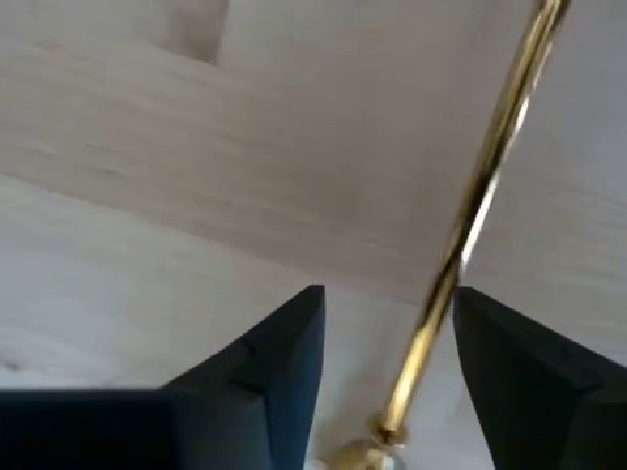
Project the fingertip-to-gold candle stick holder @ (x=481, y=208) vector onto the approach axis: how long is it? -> 1.2cm
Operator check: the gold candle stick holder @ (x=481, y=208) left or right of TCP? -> right
